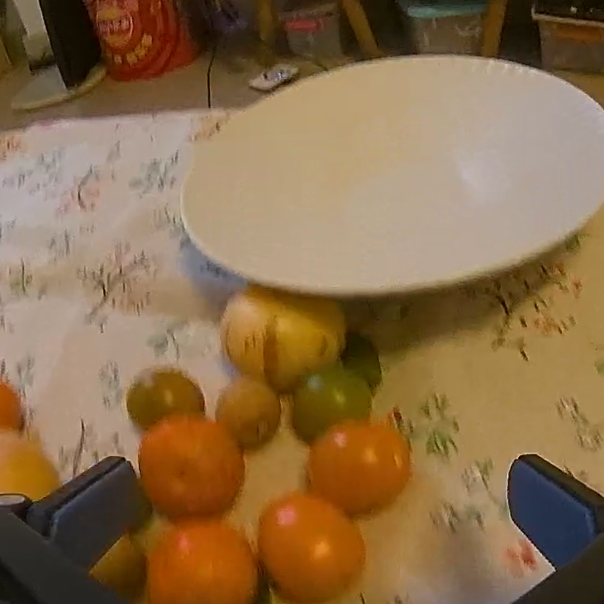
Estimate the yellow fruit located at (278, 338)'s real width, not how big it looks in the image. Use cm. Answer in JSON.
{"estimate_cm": 4.7}
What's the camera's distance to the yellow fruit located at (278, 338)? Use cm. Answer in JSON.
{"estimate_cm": 22.8}
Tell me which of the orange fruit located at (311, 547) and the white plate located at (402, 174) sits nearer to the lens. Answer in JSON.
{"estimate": "orange fruit"}
